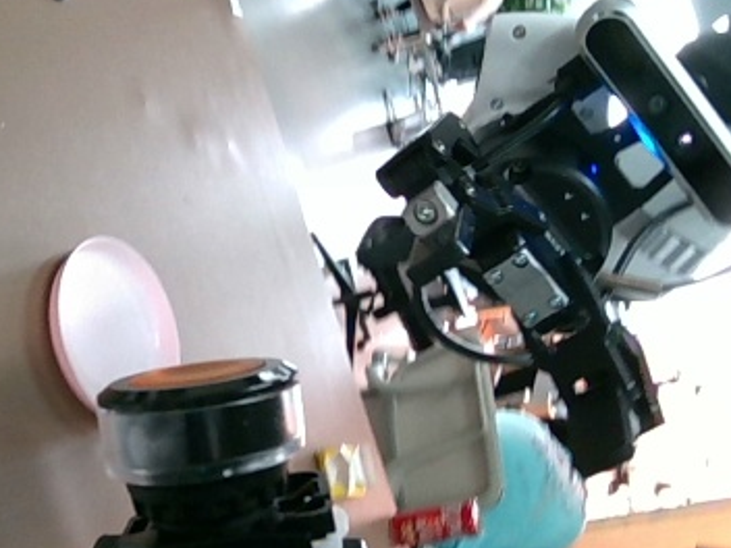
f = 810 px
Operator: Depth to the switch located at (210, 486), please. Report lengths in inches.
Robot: 5.2 inches
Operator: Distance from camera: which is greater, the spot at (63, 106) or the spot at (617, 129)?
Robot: the spot at (63, 106)
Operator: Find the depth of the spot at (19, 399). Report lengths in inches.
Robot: 24.7 inches
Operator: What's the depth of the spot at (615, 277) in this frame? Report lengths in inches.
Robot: 15.4 inches
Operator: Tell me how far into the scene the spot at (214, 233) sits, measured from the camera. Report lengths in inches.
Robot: 40.8 inches
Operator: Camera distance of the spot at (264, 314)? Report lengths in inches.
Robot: 44.0 inches
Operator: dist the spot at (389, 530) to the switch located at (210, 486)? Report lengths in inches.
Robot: 50.7 inches
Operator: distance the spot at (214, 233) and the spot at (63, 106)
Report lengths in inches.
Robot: 11.5 inches
